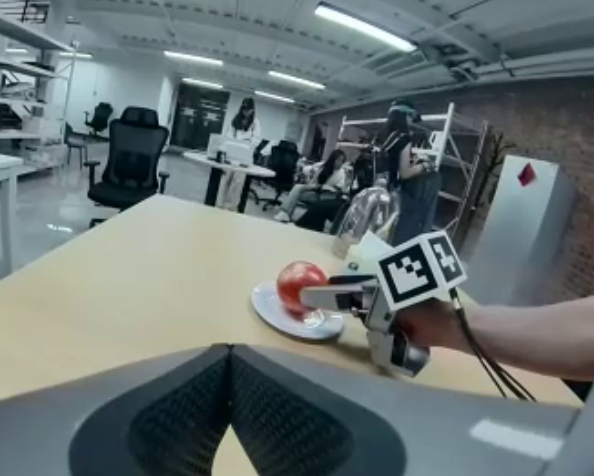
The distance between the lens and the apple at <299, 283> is 41 centimeters.
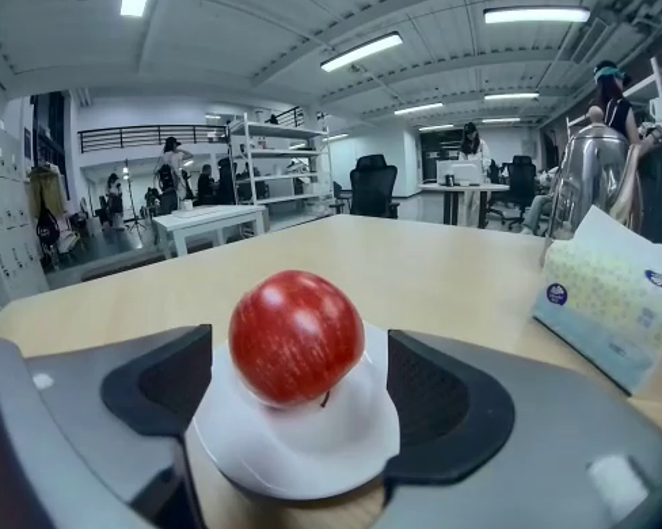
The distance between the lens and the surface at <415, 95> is 384 centimeters.
